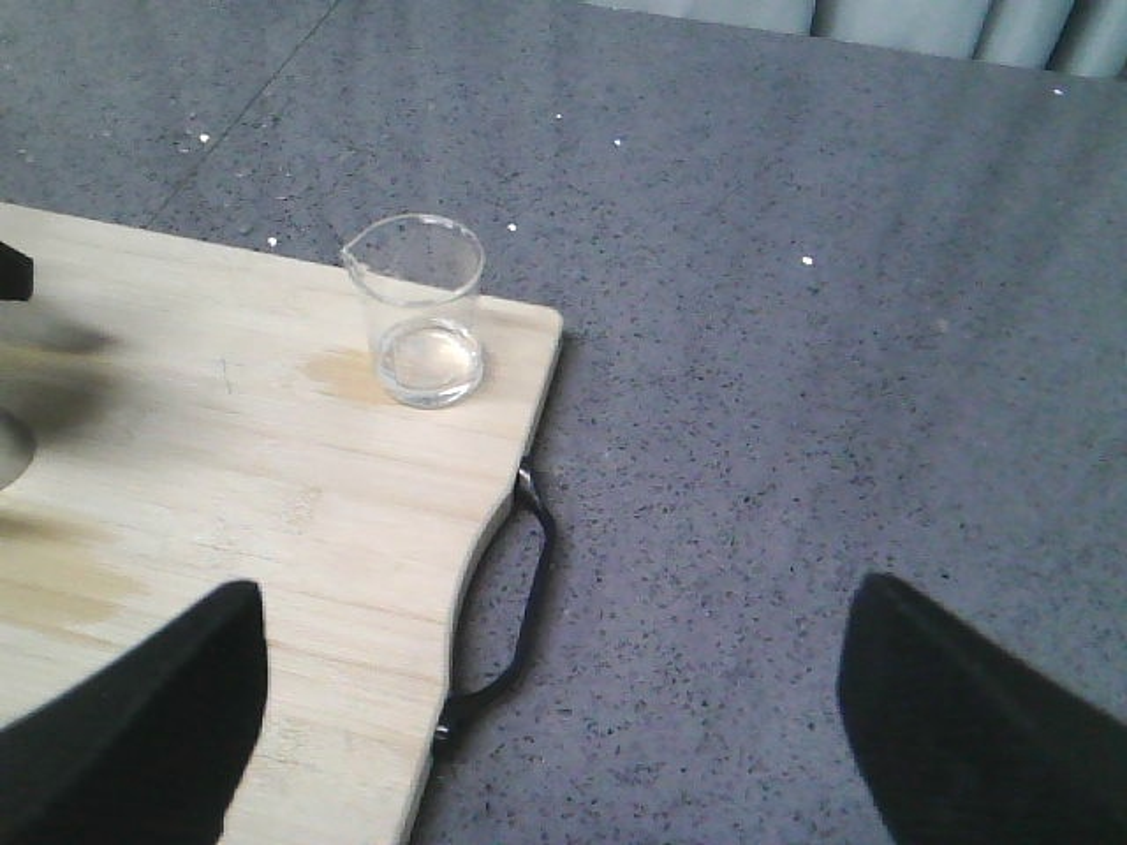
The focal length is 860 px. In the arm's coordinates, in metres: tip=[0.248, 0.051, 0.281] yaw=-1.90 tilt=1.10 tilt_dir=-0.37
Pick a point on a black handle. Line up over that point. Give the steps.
Black handle: pixel (464, 708)
Where the gripper would land: below the image
Error right in the image ~ -0.023 m
Error up in the image ~ 0.055 m
Image right, in the arm's axes = (cos(yaw), sin(yaw)) = (cos(-1.90), sin(-1.90)) = (-0.323, -0.946)
Image up, in the arm's axes = (-sin(yaw), cos(yaw)) = (0.946, -0.323)
Move = error right * image right + error up * image up = -0.023 * (-0.323, -0.946) + 0.055 * (0.946, -0.323) = (0.059, 0.004) m
Target = tip + move = (0.248, 0.051) + (0.059, 0.004) = (0.307, 0.055) m
Length of the move = sqrt(0.059**2 + 0.004**2) = 0.059 m
Lined up before moving (within 0.02 m)? 0.059 >= 0.02, so no
